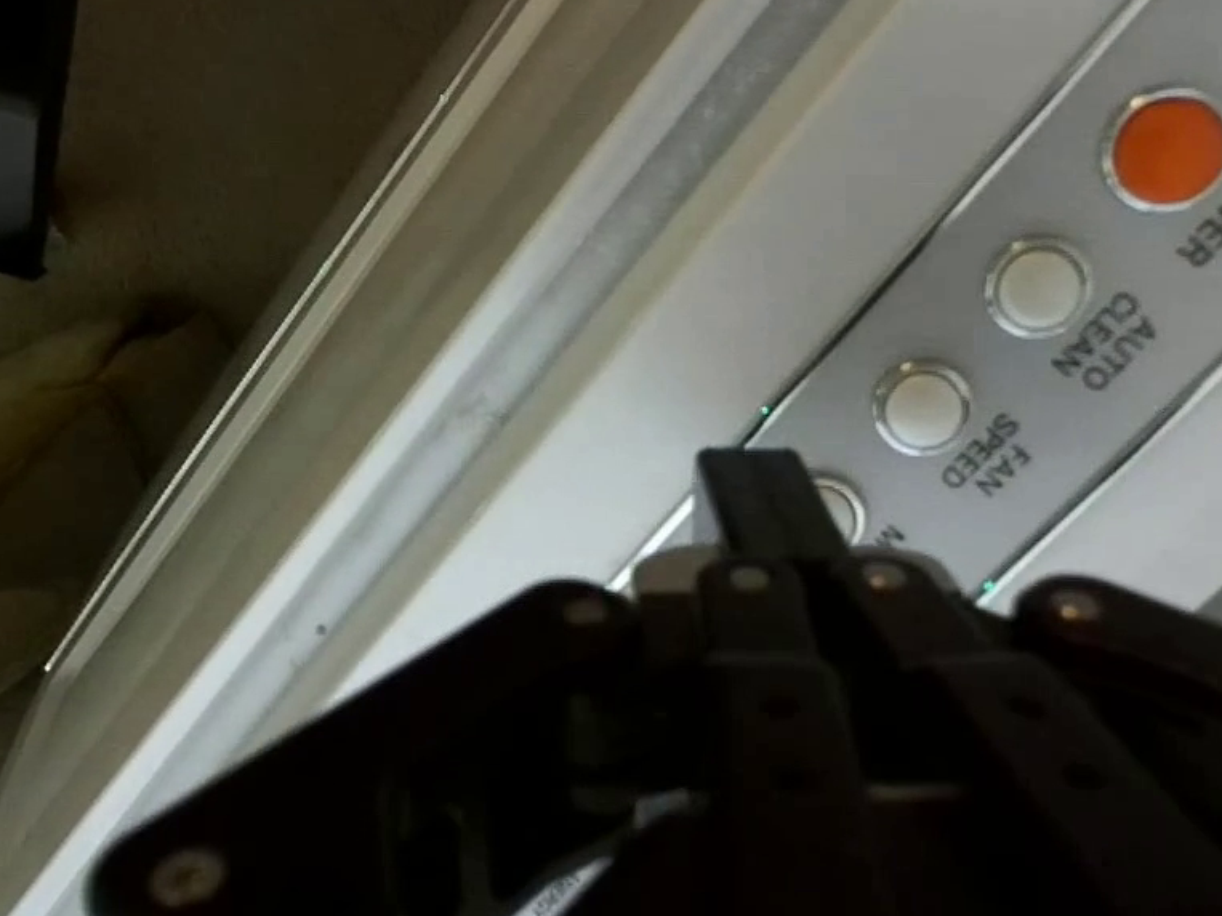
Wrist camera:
Question: How far away does the orange POWER button @ (1171,151) sit from the point where this was shot?
[A] 0.276 m [B] 0.172 m
Answer: [B]

Question: Looking at the picture, what's the actual width of the AUTO CLEAN button @ (1040,285)? [m]
Answer: 0.016 m

Question: The FAN SPEED button @ (923,407) width?
[A] 0.069 m [B] 0.032 m [C] 0.015 m
Answer: [C]

